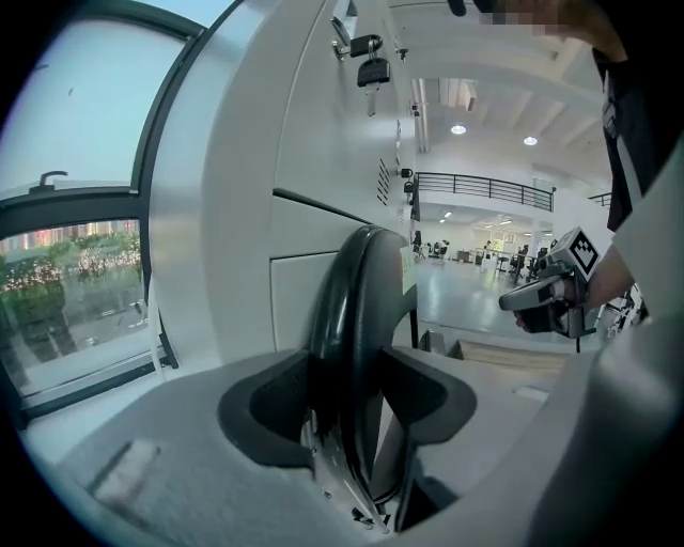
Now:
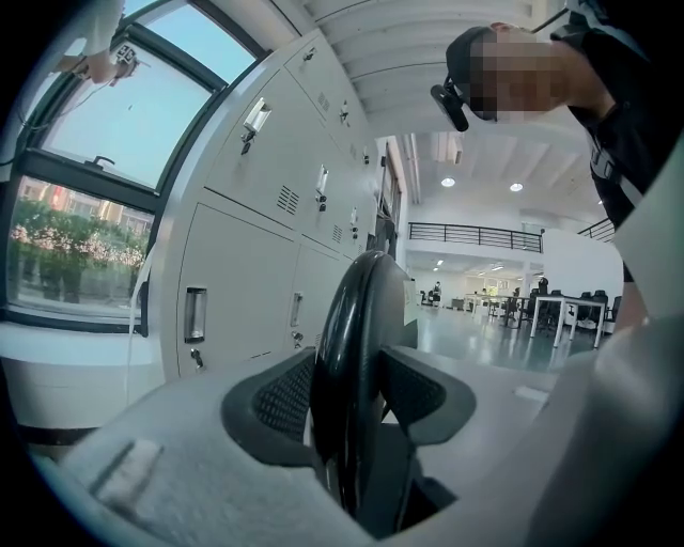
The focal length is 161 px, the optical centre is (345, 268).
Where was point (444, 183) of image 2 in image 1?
[453, 130]
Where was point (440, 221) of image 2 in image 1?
[450, 171]
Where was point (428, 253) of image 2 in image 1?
[435, 205]
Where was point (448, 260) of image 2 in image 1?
[456, 212]
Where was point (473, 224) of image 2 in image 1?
[484, 176]
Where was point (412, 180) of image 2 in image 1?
[419, 126]
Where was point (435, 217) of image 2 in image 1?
[444, 166]
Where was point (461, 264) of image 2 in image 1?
[469, 216]
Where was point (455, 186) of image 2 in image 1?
[466, 134]
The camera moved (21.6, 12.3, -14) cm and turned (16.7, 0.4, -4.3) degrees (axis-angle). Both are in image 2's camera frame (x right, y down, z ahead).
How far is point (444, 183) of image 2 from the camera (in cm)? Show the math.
In image 1: (453, 130)
Lens distortion: too large to triangulate
Estimated depth ≈ 552.2 cm
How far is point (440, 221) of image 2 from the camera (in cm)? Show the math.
In image 1: (450, 171)
Lens distortion: too large to triangulate
Estimated depth ≈ 622.0 cm
